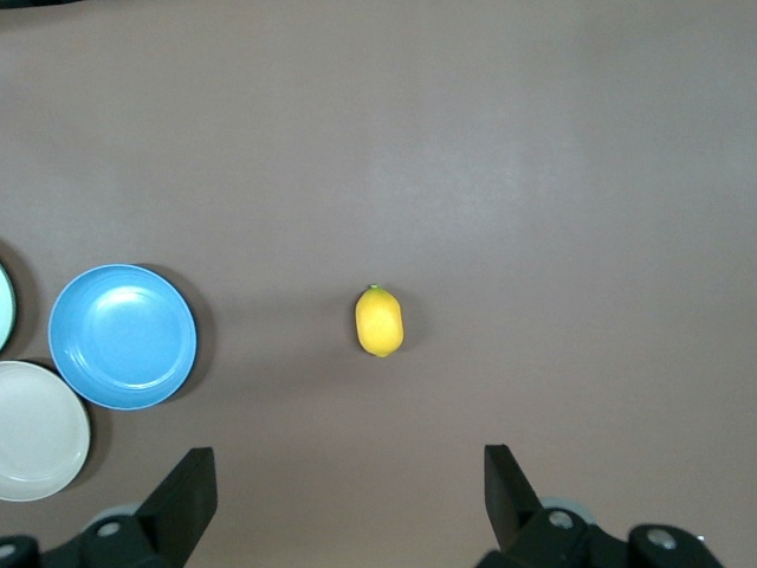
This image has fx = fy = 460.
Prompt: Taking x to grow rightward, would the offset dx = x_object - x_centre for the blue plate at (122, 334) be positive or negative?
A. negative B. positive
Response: A.

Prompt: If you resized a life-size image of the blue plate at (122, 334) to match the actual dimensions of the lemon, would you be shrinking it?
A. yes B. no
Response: A.

